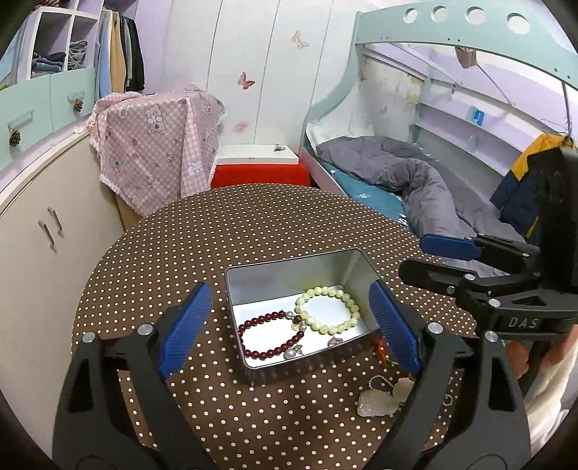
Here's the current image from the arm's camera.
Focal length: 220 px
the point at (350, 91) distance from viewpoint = 1.520 metres
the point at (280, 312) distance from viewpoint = 0.222 metres
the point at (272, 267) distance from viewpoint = 0.203 metres
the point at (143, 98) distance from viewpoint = 0.747 metres
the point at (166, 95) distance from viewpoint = 0.810 metres
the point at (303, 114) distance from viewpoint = 1.569 metres
